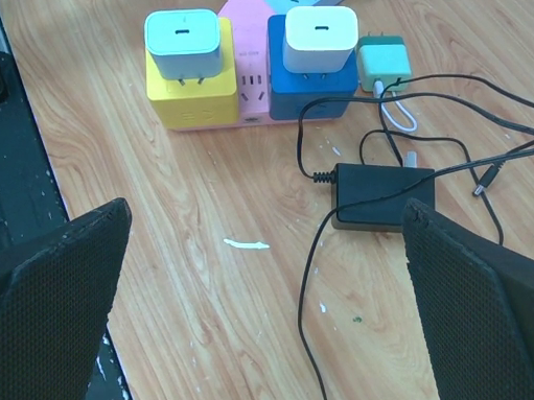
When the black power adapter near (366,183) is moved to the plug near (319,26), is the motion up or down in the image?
Up
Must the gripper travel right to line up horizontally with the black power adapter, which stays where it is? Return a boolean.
True
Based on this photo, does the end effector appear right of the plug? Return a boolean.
False
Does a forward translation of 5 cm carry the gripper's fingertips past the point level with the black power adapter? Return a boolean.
False
